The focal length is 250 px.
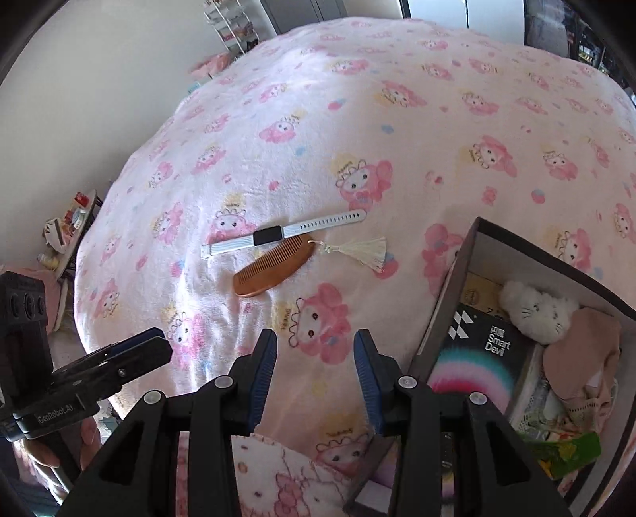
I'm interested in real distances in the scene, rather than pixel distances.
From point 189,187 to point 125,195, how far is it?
0.972ft

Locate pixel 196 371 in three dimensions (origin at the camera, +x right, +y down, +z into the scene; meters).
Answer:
(-0.156, 0.132, 0.281)

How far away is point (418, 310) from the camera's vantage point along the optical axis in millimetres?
237

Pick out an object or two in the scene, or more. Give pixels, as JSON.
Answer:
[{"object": "box", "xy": [529, 247]}]

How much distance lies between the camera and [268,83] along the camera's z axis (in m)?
0.50

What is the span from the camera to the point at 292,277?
0.948 feet

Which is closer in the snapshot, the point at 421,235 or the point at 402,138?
the point at 421,235

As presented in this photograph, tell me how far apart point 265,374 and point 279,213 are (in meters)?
0.27

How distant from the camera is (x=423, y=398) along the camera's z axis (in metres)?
0.07

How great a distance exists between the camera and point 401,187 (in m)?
0.29

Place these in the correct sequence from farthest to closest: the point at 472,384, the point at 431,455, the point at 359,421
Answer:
the point at 359,421 → the point at 472,384 → the point at 431,455

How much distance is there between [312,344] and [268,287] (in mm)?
88

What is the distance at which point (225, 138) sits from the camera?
450 mm

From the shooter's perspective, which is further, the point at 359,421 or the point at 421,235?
the point at 421,235

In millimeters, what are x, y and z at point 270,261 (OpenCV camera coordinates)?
(-56, -13, 306)

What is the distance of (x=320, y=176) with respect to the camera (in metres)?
0.33

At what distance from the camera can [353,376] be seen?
22.9 centimetres

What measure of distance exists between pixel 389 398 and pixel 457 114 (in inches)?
17.83
